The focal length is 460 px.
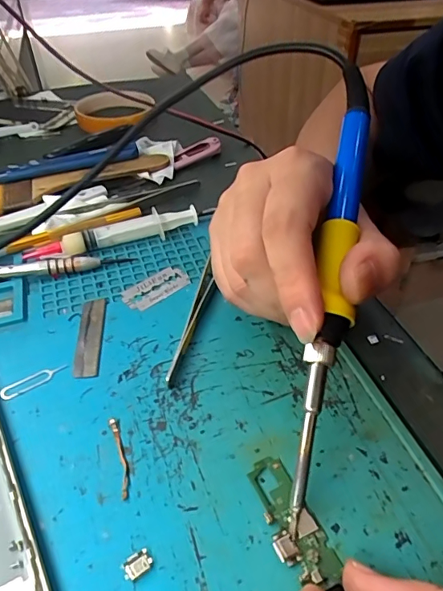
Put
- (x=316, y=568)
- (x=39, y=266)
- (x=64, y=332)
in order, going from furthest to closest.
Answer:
1. (x=39, y=266)
2. (x=64, y=332)
3. (x=316, y=568)

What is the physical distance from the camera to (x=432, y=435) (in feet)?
0.666

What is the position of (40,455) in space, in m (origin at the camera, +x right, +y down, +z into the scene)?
(-0.078, 0.069, 0.200)

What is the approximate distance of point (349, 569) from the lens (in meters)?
0.154

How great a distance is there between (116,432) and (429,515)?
0.132 metres

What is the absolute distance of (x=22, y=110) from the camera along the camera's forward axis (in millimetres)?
504

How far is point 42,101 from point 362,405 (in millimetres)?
482

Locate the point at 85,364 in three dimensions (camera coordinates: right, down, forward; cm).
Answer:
(-7.0, 3.5, 23.6)

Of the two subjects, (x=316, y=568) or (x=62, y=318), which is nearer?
(x=316, y=568)

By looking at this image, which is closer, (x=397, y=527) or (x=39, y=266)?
(x=397, y=527)

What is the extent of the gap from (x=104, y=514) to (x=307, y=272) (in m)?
0.124

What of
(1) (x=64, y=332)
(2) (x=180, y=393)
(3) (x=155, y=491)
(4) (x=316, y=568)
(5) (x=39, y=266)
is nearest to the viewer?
(4) (x=316, y=568)

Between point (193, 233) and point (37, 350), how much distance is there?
0.130 meters

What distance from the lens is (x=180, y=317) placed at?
0.851ft

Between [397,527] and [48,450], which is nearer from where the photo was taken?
[397,527]

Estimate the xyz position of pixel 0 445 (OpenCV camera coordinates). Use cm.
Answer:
(-9.5, 6.4, 19.9)

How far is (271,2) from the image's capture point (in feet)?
3.331

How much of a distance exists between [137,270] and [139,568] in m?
0.174

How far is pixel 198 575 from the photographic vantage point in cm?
16.4

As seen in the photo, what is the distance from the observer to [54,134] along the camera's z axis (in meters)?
0.461

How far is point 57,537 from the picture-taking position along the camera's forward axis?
0.175 metres

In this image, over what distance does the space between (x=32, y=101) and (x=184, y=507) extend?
49.5 centimetres

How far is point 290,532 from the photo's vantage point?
172 mm
